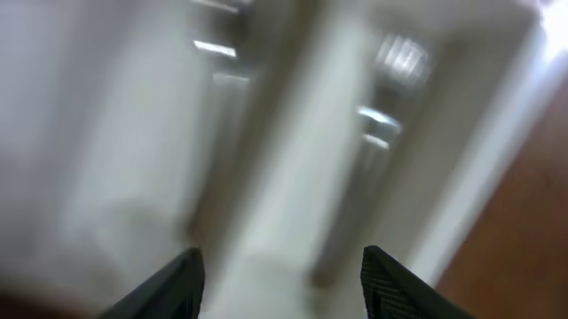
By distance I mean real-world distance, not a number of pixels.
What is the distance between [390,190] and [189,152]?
14.9cm

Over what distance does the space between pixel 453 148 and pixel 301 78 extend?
0.350ft

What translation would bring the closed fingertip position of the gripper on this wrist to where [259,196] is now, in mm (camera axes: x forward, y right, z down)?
(119, -18, -7)

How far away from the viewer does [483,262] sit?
225 mm

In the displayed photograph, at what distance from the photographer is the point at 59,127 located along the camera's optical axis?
0.205 metres

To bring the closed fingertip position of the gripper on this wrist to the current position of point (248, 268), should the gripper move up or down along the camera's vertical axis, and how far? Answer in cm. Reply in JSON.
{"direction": "down", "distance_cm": 5.0}

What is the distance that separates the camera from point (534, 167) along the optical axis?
0.212m

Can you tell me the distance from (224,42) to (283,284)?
18.6 centimetres

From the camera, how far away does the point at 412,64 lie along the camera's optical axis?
198 millimetres

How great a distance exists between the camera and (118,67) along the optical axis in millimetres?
198

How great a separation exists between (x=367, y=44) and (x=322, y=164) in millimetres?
88

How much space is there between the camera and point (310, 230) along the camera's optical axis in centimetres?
21.9

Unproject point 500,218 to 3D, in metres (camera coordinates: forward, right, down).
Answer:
(0.219, 0.166, 0.045)

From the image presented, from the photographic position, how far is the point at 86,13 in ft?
0.630

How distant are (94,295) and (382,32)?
0.971ft

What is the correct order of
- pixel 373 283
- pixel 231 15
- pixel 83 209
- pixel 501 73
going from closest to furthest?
pixel 373 283
pixel 501 73
pixel 231 15
pixel 83 209

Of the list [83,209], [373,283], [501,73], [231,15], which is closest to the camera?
[373,283]

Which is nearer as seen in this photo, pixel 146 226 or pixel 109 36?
pixel 109 36

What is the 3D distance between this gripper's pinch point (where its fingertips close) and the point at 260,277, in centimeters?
14.4

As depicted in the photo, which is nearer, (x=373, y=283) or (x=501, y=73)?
(x=373, y=283)

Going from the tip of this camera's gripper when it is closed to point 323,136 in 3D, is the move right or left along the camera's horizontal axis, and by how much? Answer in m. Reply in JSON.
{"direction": "right", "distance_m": 0.028}

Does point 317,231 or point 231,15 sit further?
point 317,231

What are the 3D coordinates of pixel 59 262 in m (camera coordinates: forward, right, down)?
(0.224, -0.177, 0.081)

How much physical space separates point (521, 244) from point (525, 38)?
15.8 cm

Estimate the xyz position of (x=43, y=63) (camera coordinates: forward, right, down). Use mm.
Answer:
(198, -168, -67)

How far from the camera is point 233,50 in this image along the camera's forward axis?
7.74 inches

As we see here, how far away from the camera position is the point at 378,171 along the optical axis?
210mm
